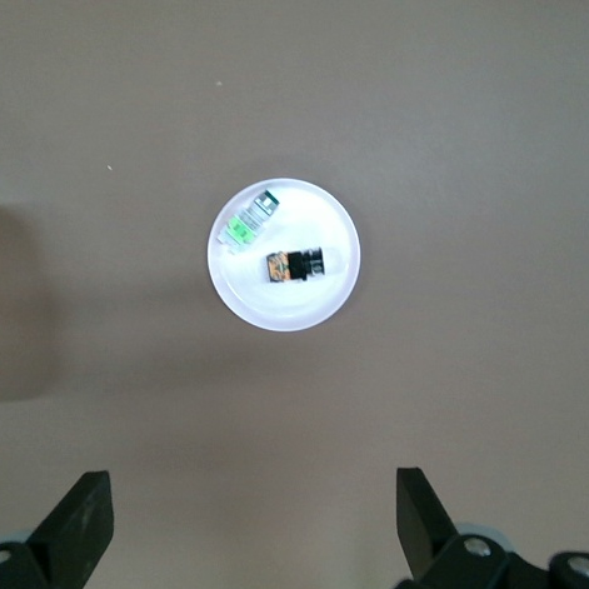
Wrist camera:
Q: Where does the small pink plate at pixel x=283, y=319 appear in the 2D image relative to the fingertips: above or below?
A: Above
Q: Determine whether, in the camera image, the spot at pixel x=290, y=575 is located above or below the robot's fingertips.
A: Below
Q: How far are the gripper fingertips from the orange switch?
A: 445 mm
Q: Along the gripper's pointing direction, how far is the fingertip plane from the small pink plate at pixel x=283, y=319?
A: 448 mm
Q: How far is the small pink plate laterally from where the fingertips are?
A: Right: 12 mm
